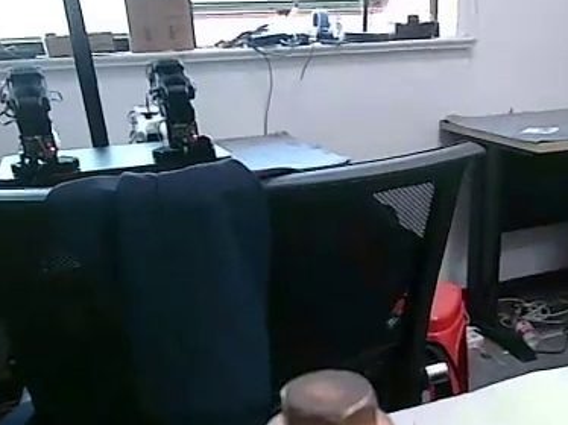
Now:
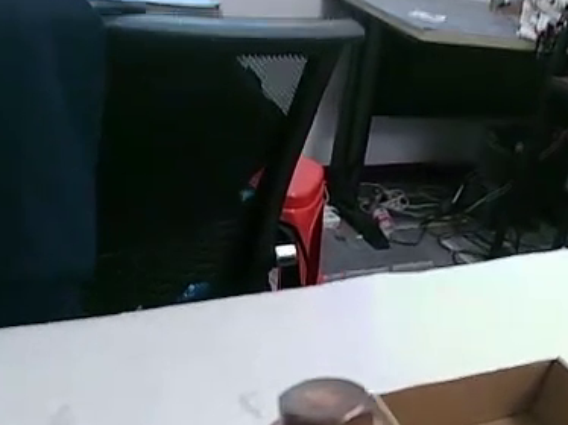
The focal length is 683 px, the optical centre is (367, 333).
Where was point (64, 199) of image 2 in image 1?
[241, 339]
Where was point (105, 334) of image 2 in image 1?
out of view
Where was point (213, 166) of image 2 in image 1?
[360, 295]
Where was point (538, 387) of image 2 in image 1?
out of view
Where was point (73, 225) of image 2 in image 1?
[249, 361]
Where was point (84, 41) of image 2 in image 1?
[248, 206]
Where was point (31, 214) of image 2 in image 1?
[215, 356]
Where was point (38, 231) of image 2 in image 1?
[222, 370]
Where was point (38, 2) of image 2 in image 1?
[211, 182]
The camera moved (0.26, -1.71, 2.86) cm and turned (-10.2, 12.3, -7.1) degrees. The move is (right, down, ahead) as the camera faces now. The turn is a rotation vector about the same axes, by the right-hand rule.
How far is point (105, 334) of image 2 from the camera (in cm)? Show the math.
Match in image 1: out of view, so can't triangulate
Depth by eye ≈ 51.8 cm
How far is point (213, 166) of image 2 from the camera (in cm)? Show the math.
Match in image 1: (360, 295)
Lens distortion: small
With the camera's turn undone = (360, 295) rotated by (10.2, -12.3, 7.1) degrees = (221, 158)
Shift in x = 221 - 213 = 8 px, too small to triangulate
Depth by eye ≈ 77.5 cm
